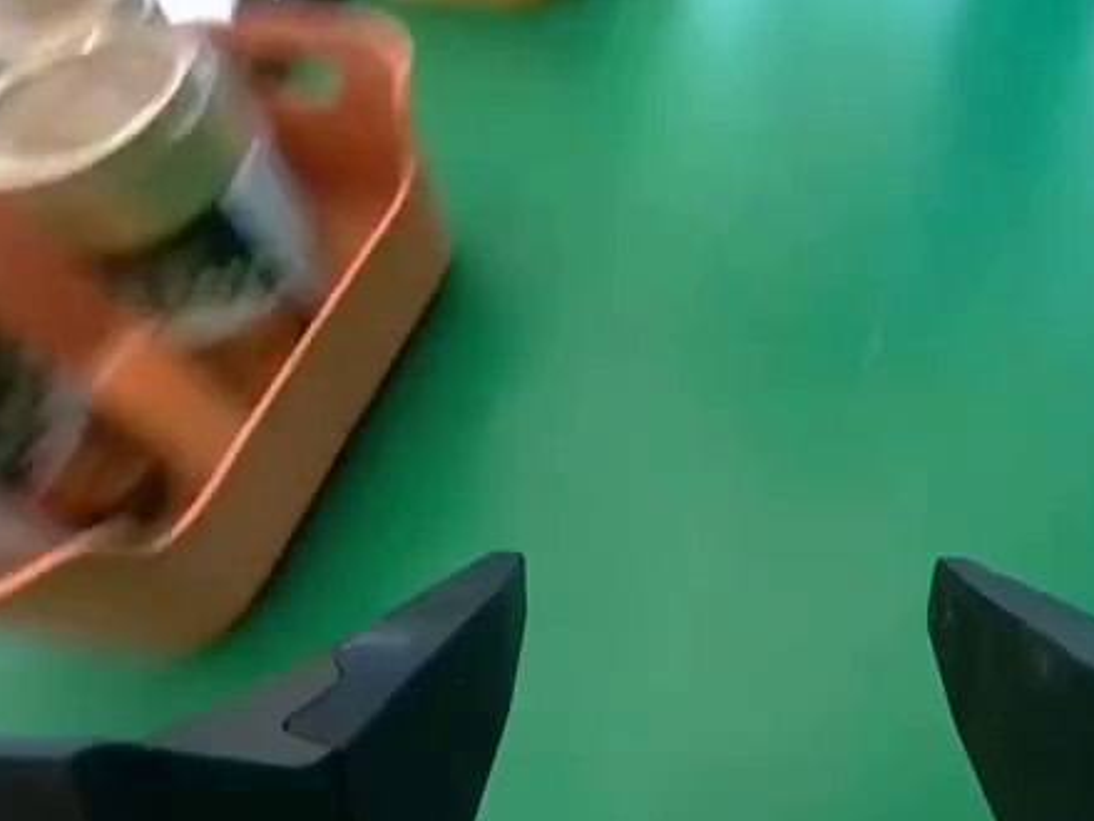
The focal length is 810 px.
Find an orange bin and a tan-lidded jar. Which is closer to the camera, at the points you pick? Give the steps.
Orange bin: pixel (155, 590), depth ≈ 20.4 cm
Tan-lidded jar: pixel (115, 140), depth ≈ 17.8 cm
Compare the depths: 17.8 < 20.4
Closer: tan-lidded jar
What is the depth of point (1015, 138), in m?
0.29
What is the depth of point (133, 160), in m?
0.18
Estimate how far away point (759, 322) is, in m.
0.27
